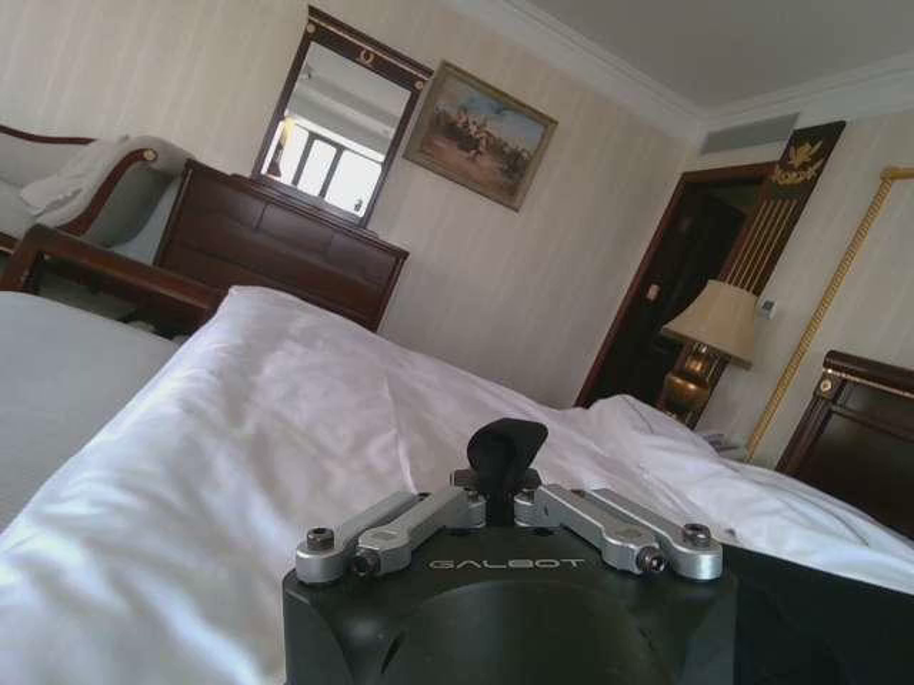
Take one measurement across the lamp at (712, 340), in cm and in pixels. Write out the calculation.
True size ≈ 58.3 cm
Edge pixels: (663, 389), (756, 297)
Size in the image = √((756 - 663)² + (389 - 297)²) = 131 px
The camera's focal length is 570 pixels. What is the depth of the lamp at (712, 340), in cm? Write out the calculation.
Distance = focal length × true size / size in the image = 570 × 58.3 / 131 = 253.7 cm
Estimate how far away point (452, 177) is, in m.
3.437
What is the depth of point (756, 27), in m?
2.656
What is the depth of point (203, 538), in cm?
42.0
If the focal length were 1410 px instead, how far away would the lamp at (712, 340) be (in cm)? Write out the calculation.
Distance = focal length × true size / size in the image = 1410 × 58.3 / 131 = 627.5 cm
